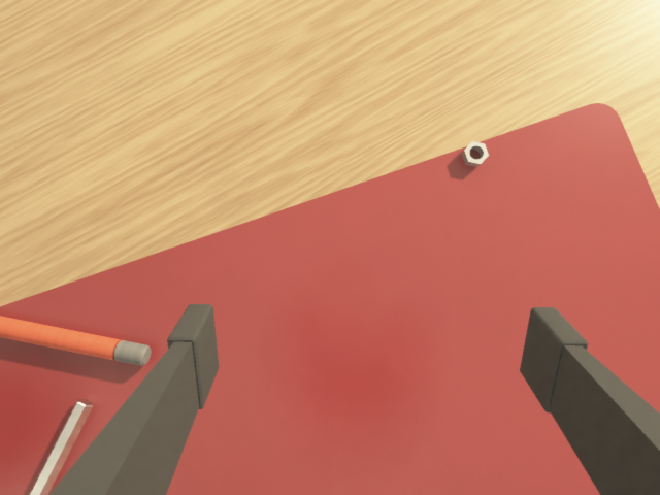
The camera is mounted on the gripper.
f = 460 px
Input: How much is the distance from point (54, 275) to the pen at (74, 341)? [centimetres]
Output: 3.5cm
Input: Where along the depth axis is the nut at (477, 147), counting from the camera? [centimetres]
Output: 20.7cm
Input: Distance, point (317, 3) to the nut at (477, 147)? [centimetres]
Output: 10.4cm
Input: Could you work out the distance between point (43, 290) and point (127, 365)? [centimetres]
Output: 5.3cm
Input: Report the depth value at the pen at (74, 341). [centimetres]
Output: 19.7cm
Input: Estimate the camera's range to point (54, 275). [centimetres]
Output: 20.9cm
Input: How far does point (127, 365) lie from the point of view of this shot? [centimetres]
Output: 20.4cm
